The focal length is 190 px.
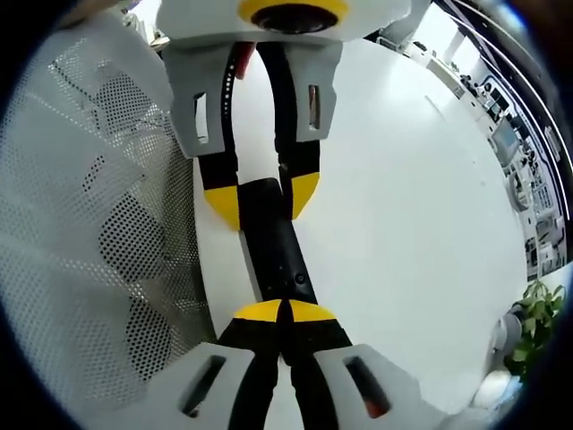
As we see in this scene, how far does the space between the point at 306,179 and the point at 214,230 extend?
0.083 m

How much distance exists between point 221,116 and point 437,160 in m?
0.331

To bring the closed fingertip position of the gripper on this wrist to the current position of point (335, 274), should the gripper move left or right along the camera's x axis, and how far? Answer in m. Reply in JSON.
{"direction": "right", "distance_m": 0.031}

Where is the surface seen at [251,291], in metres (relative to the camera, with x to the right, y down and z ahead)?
(-0.025, 0.058, 0.134)

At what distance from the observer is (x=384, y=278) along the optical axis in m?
0.152

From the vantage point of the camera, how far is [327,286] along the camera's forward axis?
14.4cm

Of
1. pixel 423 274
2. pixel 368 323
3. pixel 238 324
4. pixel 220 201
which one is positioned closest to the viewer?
pixel 238 324

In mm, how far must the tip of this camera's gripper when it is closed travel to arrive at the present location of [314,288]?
19

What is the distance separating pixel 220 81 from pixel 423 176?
268 mm

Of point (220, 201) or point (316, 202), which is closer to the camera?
point (220, 201)

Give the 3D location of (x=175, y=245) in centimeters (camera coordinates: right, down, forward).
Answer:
(-9.8, 2.8, 14.9)

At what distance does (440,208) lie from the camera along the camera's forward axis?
196mm

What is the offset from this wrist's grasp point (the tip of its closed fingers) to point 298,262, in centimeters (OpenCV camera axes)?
(-0.1, -2.0, 0.9)

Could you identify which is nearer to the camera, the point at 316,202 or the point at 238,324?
the point at 238,324

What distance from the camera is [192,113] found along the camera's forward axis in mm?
74

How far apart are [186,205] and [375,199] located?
0.190m

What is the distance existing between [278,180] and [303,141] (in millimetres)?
66

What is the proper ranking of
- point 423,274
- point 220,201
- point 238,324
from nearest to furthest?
point 238,324 < point 220,201 < point 423,274

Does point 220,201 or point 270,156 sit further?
point 270,156

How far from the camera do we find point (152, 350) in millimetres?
92

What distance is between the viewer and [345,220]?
16.6 cm

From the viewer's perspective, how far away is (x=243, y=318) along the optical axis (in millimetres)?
79

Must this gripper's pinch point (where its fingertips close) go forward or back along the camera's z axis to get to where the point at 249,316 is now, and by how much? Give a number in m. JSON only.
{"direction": "back", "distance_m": 0.046}

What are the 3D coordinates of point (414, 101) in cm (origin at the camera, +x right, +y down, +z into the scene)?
(30.9, -26.8, 30.5)

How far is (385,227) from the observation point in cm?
17.1

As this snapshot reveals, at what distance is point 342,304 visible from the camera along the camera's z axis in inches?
5.50

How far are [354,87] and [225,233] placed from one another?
317mm
